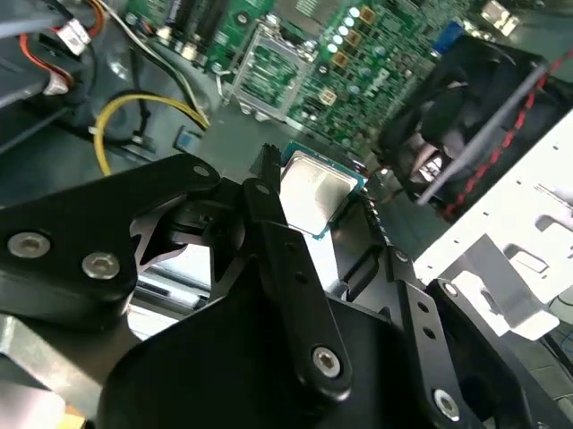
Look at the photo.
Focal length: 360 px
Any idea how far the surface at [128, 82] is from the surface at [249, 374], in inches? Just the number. 12.3
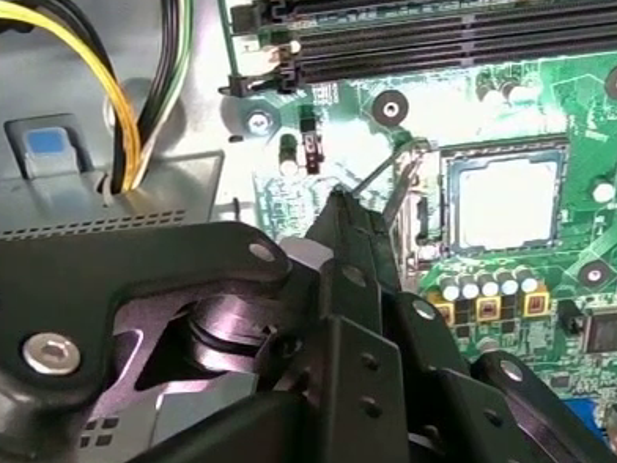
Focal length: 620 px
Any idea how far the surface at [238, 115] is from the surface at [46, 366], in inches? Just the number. 5.9
